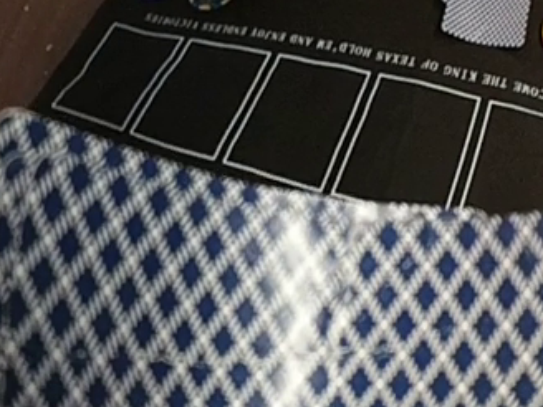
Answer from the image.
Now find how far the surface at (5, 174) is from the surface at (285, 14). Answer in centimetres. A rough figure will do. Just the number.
39
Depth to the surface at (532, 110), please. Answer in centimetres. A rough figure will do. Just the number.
33
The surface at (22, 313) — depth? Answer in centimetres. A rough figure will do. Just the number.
5
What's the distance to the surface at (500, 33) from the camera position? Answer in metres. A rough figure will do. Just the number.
0.35
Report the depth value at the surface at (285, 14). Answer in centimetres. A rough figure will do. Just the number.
41
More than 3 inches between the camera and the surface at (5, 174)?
no
